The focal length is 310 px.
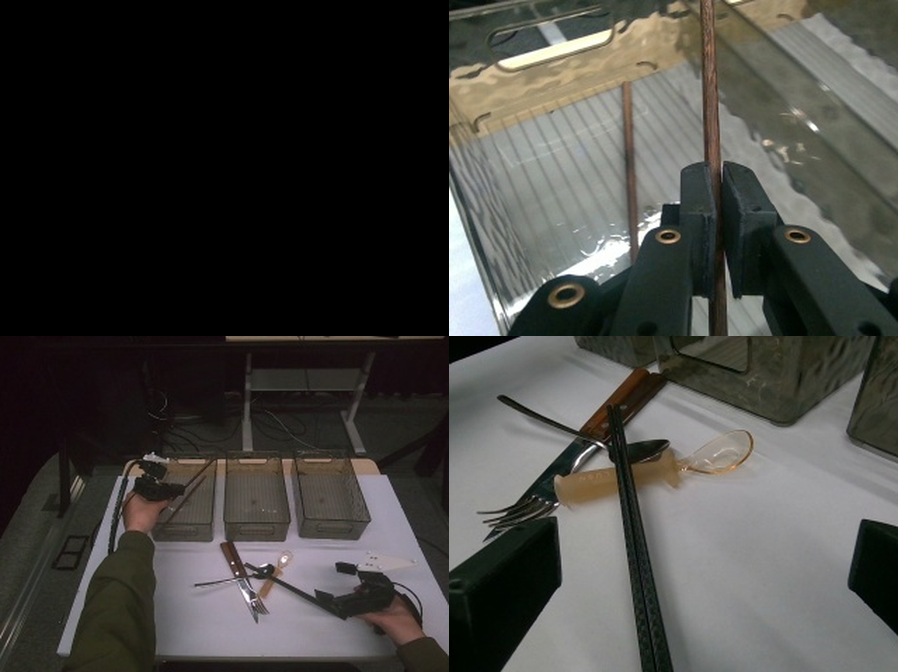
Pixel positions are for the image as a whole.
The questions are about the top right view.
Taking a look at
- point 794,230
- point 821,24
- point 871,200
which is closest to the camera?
point 794,230

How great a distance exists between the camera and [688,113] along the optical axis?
24.4 cm

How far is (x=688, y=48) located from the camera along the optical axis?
0.270 metres

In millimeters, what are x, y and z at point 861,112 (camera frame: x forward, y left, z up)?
(266, -170, 50)

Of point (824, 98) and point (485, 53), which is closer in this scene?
point (824, 98)

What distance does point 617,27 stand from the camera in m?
0.232

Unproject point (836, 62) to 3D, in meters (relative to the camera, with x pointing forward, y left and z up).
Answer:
(0.298, -0.165, 0.107)

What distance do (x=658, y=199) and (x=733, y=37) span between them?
0.122 metres

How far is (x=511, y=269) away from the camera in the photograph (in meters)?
0.140

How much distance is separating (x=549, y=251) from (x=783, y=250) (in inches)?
6.14

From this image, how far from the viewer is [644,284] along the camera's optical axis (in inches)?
2.24

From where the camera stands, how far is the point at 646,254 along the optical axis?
6.5cm

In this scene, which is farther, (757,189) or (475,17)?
(475,17)

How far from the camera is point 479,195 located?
147 mm

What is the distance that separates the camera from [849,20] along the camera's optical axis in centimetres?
31.5

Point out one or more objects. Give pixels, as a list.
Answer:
- thin brown wooden chopstick (712, 98)

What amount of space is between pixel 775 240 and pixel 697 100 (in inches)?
7.75

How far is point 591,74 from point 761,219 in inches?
8.43
